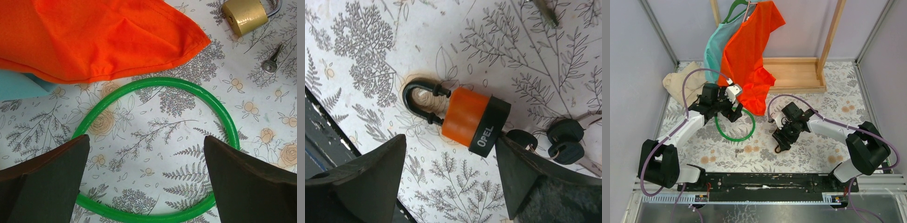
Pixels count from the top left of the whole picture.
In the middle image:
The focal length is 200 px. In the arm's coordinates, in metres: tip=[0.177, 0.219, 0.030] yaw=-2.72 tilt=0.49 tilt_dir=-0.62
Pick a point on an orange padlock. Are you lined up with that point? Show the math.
Orange padlock: at (467, 116)
Going straight down, the gripper lands at: (451, 135)
Offset right in the picture ~ 0.011 m
Offset up in the picture ~ 0.018 m
Picture right, in the arm's axes = (cos(yaw), sin(yaw)) = (cos(-2.72), sin(-2.72)) = (-0.912, -0.409)
Picture up, in the arm's axes = (-sin(yaw), cos(yaw)) = (0.409, -0.912)
Move = offset right * picture right + offset up * picture up = 0.011 * (-0.912, -0.409) + 0.018 * (0.409, -0.912) = (-0.003, -0.021) m
Target = tip + move = (0.177, 0.219) + (-0.003, -0.021) = (0.174, 0.198) m
Length of the move = sqrt((-0.003)**2 + (-0.021)**2) = 0.021 m
Lined up (within 0.02 m)? 0.021 >= 0.02, so no
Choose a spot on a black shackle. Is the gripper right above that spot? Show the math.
Black shackle: at (406, 96)
Going straight down, the gripper lands at: (451, 135)
Offset right in the picture ~ -0.044 m
Offset up in the picture ~ 0.021 m
Picture right, in the arm's axes = (cos(yaw), sin(yaw)) = (cos(-2.72), sin(-2.72)) = (-0.912, -0.409)
Picture up, in the arm's axes = (-sin(yaw), cos(yaw)) = (0.409, -0.912)
Move = offset right * picture right + offset up * picture up = -0.044 * (-0.912, -0.409) + 0.021 * (0.409, -0.912) = (0.049, -0.001) m
Target = tip + move = (0.177, 0.219) + (0.049, -0.001) = (0.226, 0.218) m
Length of the move = sqrt(0.049**2 + (-0.001)**2) = 0.049 m
Lined up (within 0.02 m)? 0.049 >= 0.02, so no
